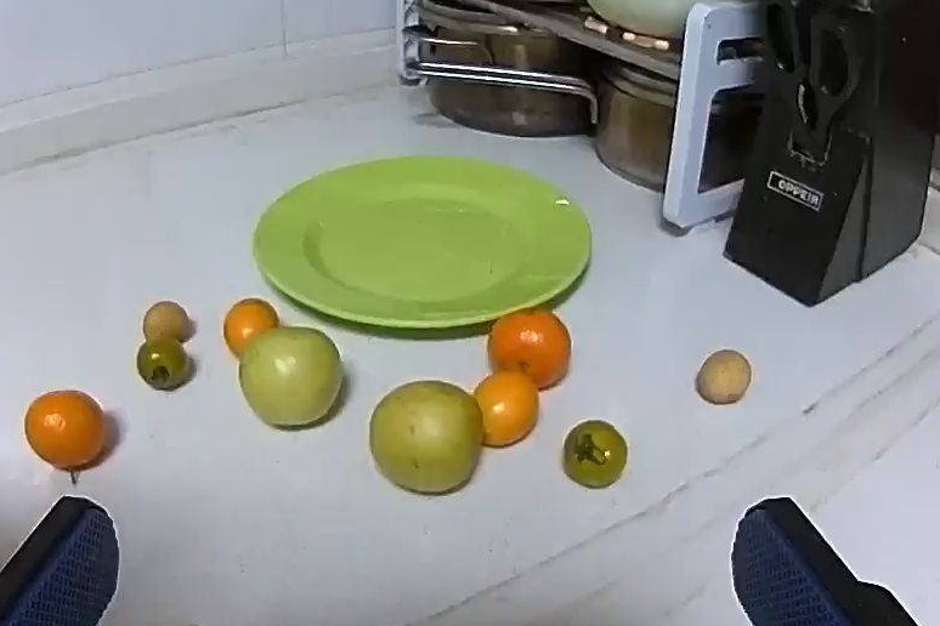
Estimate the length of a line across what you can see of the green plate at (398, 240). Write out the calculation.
Actual span ≈ 21.6 cm
Opposite edges: (254, 243), (589, 243)
Apparent span = 589 − 254 = 335 px
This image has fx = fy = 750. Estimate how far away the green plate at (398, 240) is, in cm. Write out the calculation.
Depth = focal length × actual span / apparent span = 750 × 21.6 / 335 = 48.4 cm
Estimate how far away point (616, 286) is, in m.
0.47
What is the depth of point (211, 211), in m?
0.55
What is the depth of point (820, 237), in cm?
42.5
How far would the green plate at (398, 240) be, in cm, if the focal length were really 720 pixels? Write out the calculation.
Depth = focal length × actual span / apparent span = 720 × 21.6 / 335 = 46.4 cm
